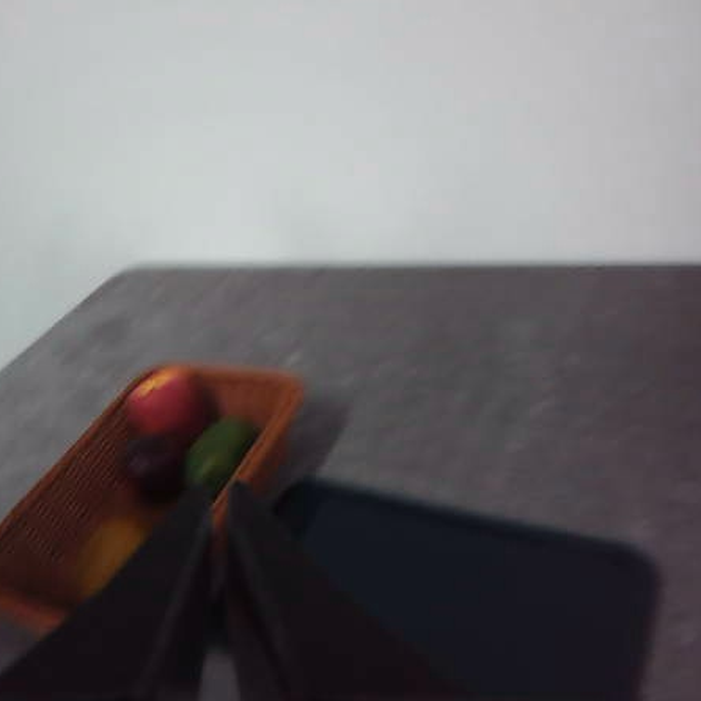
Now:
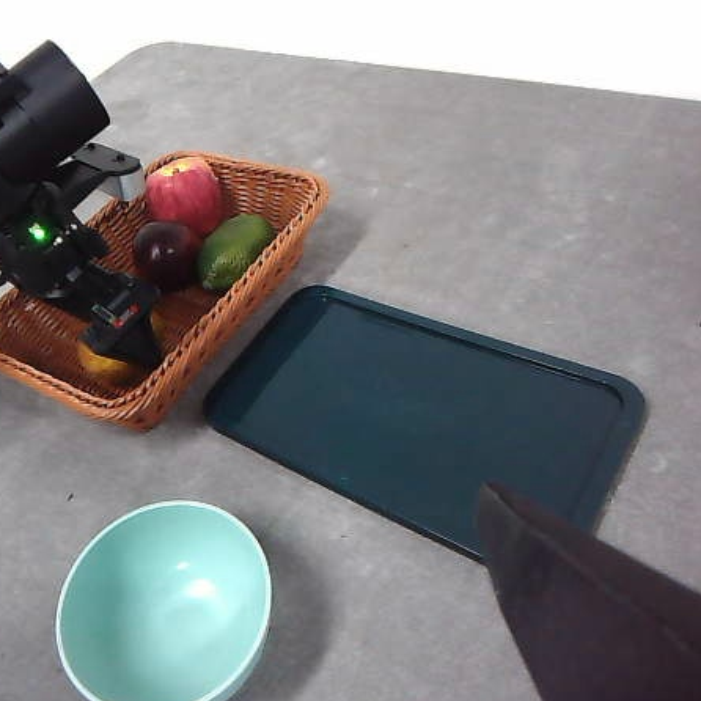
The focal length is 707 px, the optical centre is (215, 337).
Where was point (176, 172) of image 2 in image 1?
[155, 386]
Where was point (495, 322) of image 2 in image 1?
[486, 500]
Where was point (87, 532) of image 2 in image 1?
out of view
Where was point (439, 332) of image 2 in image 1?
[432, 516]
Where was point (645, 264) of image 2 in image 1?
[618, 425]
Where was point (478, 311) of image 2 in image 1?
[467, 490]
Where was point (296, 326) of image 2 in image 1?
[290, 524]
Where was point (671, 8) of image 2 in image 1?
[589, 189]
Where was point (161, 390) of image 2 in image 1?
hidden
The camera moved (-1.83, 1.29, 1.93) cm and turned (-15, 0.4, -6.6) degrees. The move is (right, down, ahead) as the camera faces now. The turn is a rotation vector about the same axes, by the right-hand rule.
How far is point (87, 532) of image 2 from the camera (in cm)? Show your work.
Match in image 1: out of view, so can't triangulate
Depth by eye ≈ 48.8 cm
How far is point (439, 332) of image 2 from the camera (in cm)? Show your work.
Match in image 1: (432, 516)
Lens distortion: small
Without the rotation = (432, 516) rotated by (15, -0.4, 6.6) degrees = (408, 350)
Shift in x = 408 - 439 = -31 px
Pixels from centre = 408 - 215 = 193 px
Depth = (focal length · move right - pixels from centre · move ahead) / shift = (707 · (-1.83) - 193 · 1.93) / (-31) = (-1293.81 - 372.49) / (-31) = -1666.3 / (-31) = 53.8 cm
